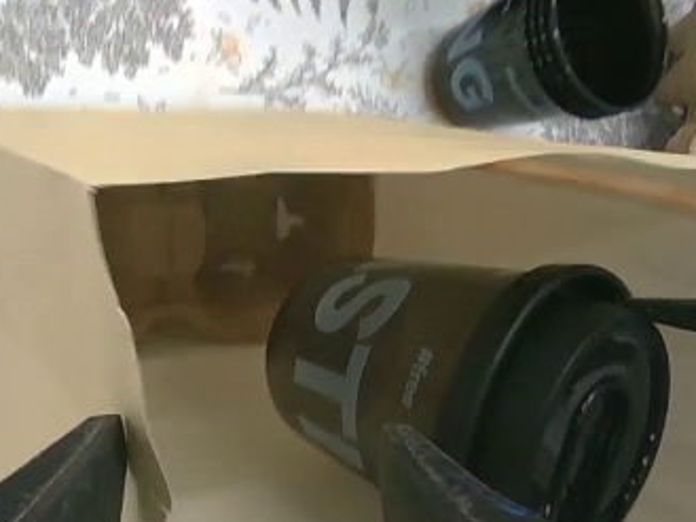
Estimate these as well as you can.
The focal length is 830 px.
depth order pixel (453, 430) vs pixel (85, 368) - farther: Pixel (453, 430).
pixel (639, 470) z distance from camera: 0.229 m.
farther from viewpoint pixel (136, 489) vs pixel (561, 11): Pixel (561, 11).
pixel (360, 96) vs pixel (15, 225) nearer: Pixel (15, 225).
3D dist pixel (453, 430) to pixel (561, 11): 0.347 m.
d(pixel (15, 225), pixel (85, 368)): 0.049 m.
